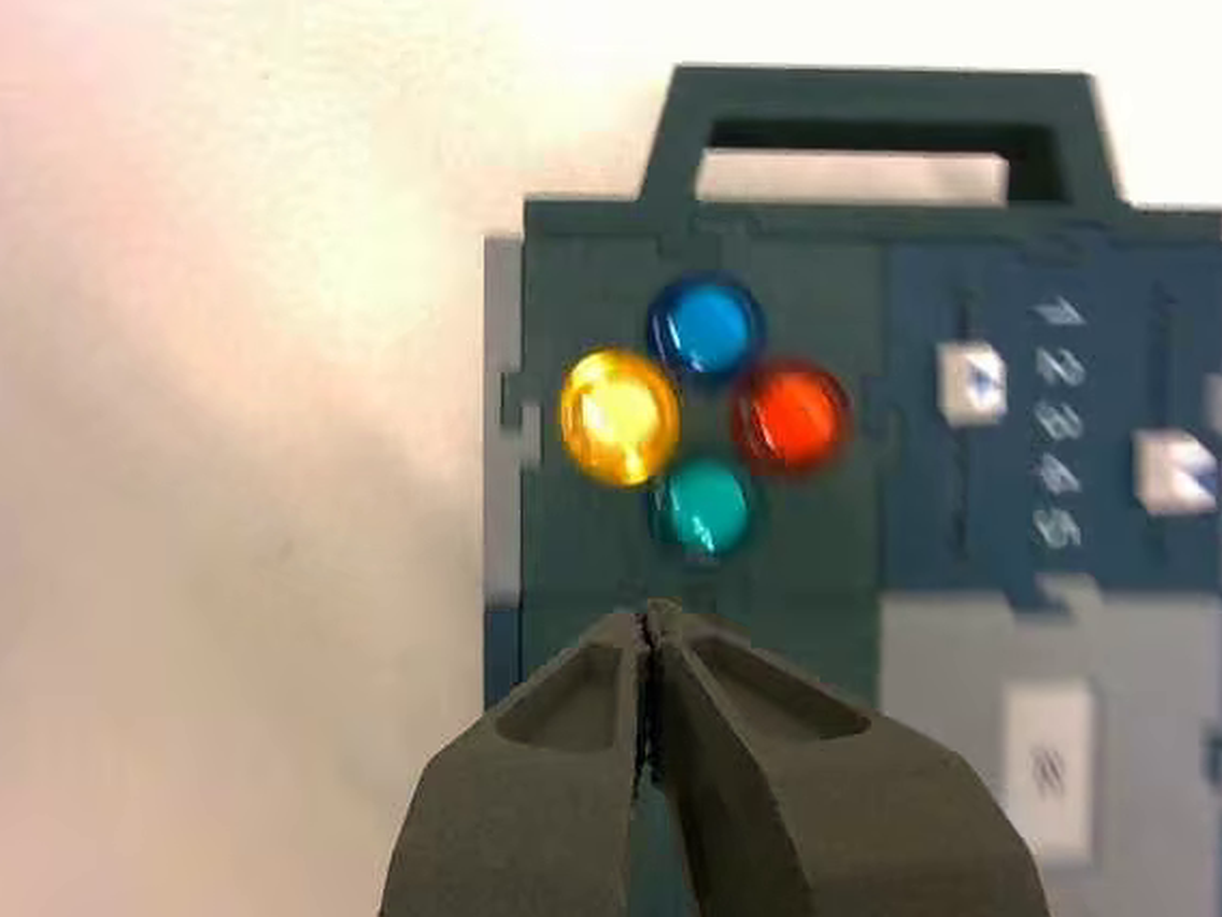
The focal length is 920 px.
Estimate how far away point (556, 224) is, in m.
0.25
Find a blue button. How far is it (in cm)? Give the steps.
Pixel: (706, 315)
Endpoints: (650, 327), (760, 327)
Span in pixels = 760 - 650 = 110 px
True span: about 3.0 cm
Distance from the camera = focal length * true span / span in pixels = 920 * 3.0 / 110 = 25.1 cm
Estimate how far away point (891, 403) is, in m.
0.26
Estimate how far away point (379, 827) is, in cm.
34.1
